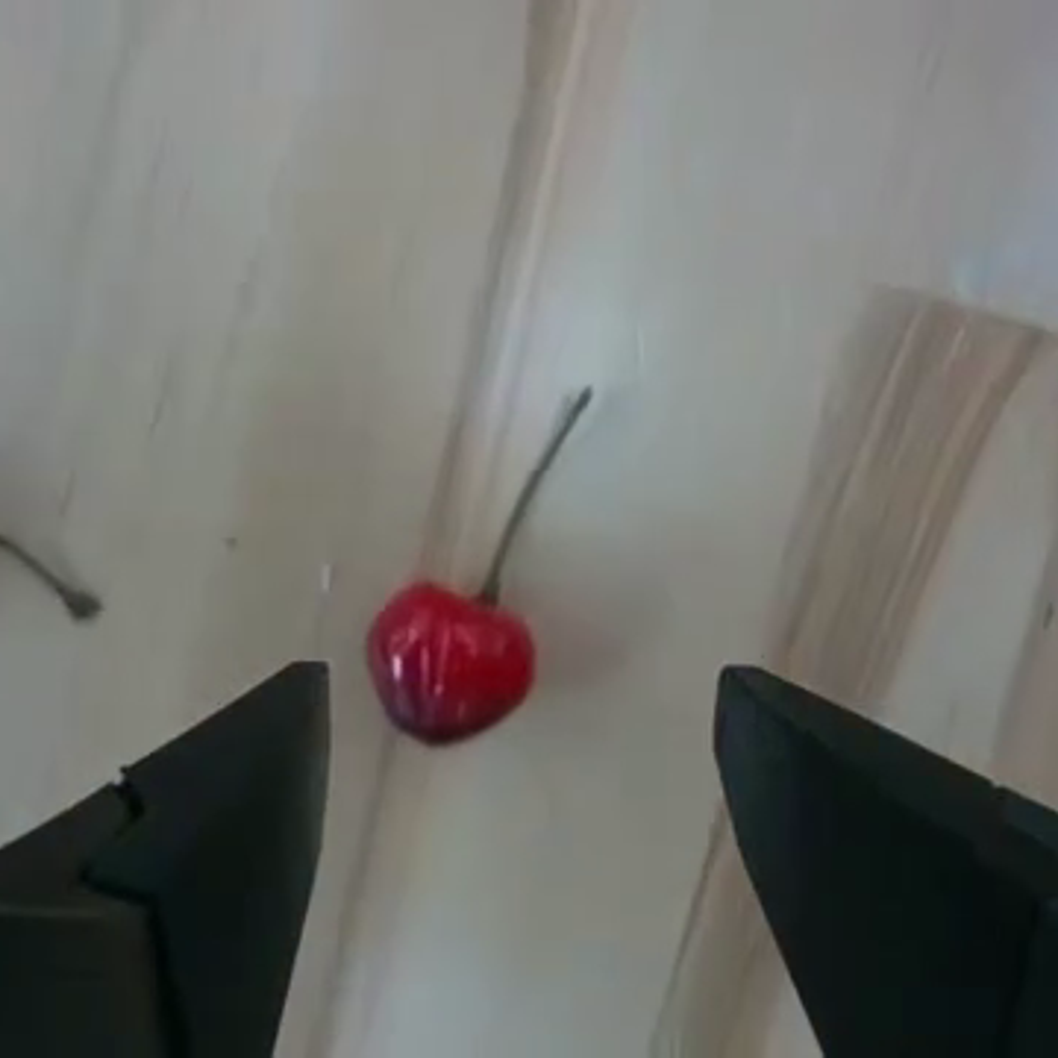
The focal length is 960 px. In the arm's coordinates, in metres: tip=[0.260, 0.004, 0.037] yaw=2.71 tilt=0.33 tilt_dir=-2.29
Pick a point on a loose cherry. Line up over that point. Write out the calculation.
Loose cherry: pixel (454, 659)
Spot straight below the gripper: (494, 667)
Offset right in the image ≈ -0.006 m
Offset up in the image ≈ 0.002 m
Image right, in the arm's axes = (cos(yaw), sin(yaw)) = (cos(2.71), sin(2.71)) = (-0.908, 0.418)
Image up, in the arm's axes = (-sin(yaw), cos(yaw)) = (-0.418, -0.908)
Move = offset right * image right + offset up * image up = -0.006 * (-0.908, 0.418) + 0.002 * (-0.418, -0.908) = (0.005, -0.004) m
Goal = tip + move = (0.260, 0.004) + (0.005, -0.004) = (0.265, 0.000) m
Distance to move = sqrt(0.005^2 + (-0.004)^2) = 0.006 m
Lined up before the move (within 0.02 m)? 0.006 < 0.02, so yes
